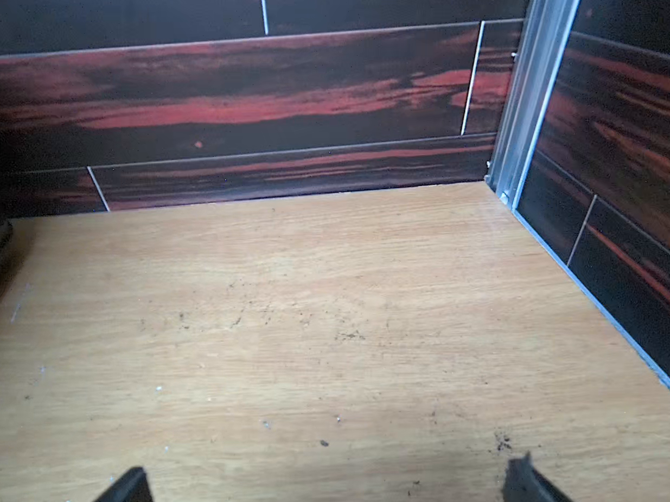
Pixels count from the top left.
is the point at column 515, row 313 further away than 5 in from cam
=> Yes
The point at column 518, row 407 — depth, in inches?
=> Approx. 8.9 in
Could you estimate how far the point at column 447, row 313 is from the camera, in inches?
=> Approx. 11.4 in
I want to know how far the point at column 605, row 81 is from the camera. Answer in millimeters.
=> Approx. 355 mm
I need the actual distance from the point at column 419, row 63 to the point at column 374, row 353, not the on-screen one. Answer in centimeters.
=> Approx. 31.1 cm
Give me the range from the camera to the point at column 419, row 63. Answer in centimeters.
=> Approx. 41.9 cm
